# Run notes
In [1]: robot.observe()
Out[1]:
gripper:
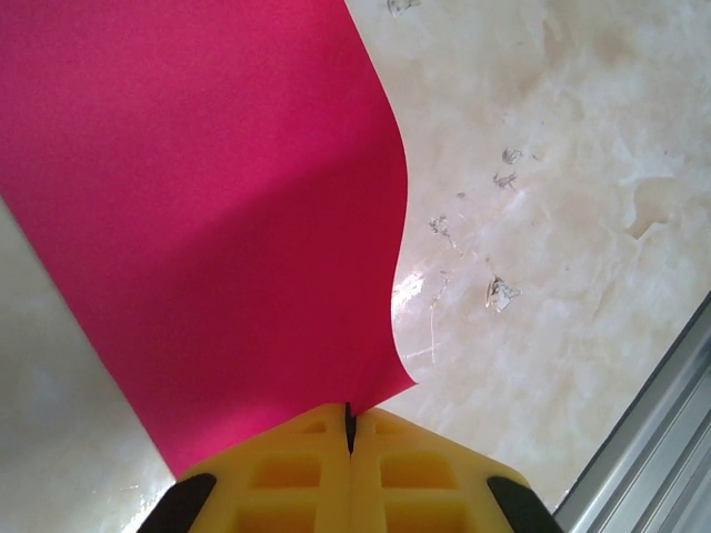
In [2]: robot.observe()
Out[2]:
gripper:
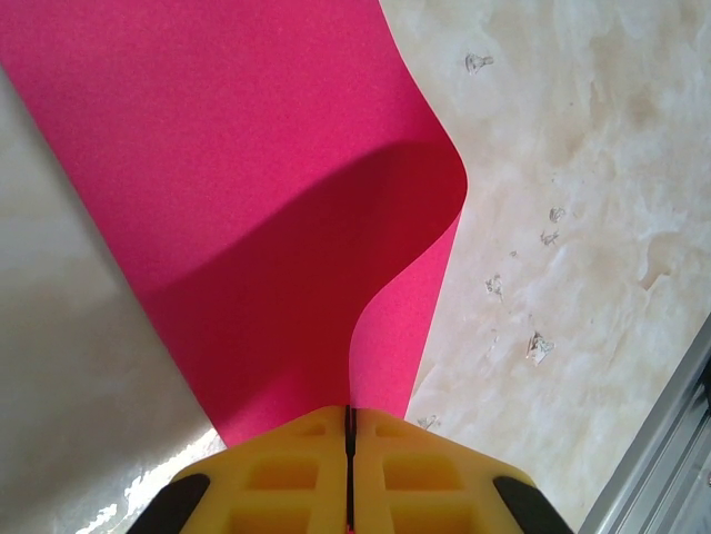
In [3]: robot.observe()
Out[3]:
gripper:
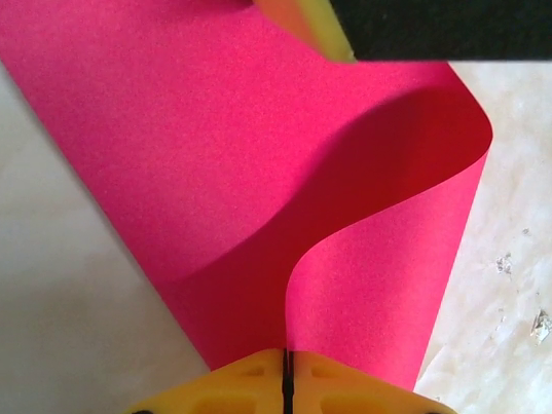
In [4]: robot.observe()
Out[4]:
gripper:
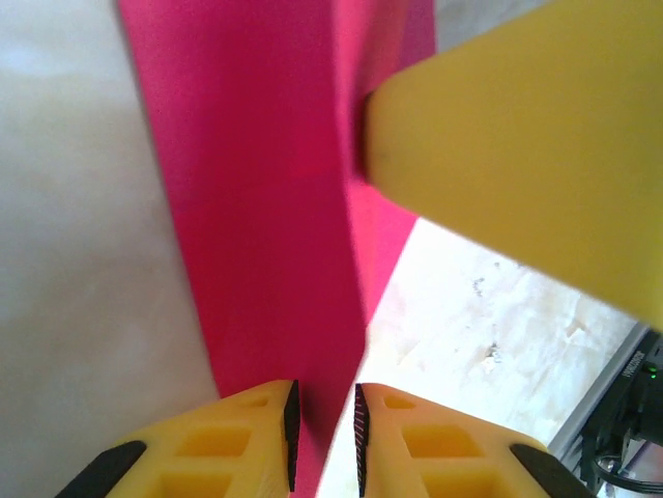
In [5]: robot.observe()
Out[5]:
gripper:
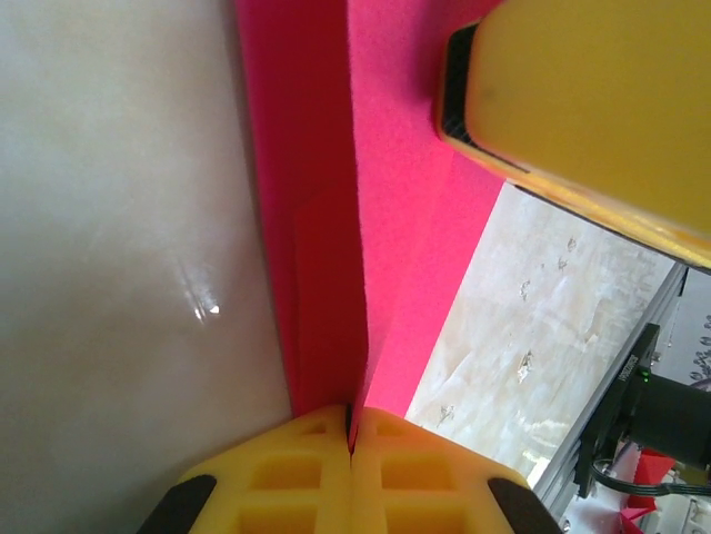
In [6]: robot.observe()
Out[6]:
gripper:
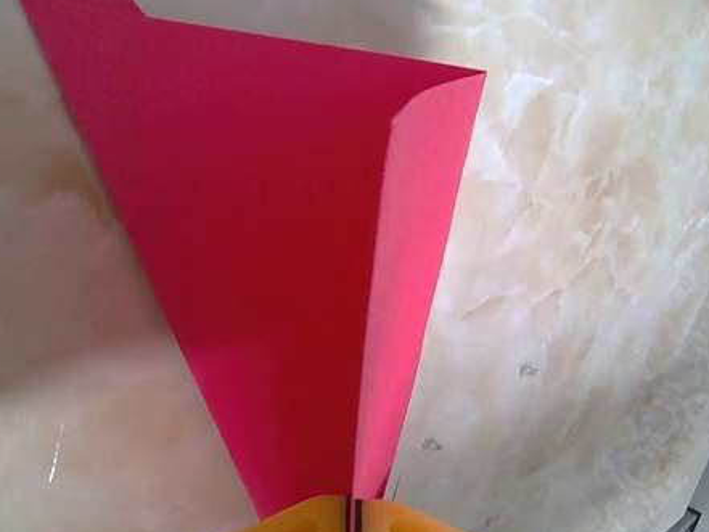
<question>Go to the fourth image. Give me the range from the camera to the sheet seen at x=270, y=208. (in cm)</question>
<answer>It's 8.6 cm away.</answer>
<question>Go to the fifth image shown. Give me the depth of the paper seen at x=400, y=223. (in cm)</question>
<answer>Looks like 8.5 cm.</answer>
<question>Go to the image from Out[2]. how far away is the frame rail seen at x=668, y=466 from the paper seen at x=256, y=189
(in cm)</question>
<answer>roughly 30.3 cm</answer>
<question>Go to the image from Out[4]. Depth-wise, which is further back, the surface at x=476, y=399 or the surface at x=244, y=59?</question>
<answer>The surface at x=476, y=399, it's more distant.</answer>
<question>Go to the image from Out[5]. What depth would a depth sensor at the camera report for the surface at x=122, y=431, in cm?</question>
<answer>It's about 6.0 cm away.</answer>
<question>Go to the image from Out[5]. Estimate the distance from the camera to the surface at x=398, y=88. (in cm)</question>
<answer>Close to 7.3 cm.</answer>
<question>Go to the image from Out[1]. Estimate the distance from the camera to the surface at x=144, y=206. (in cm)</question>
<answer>About 11.8 cm.</answer>
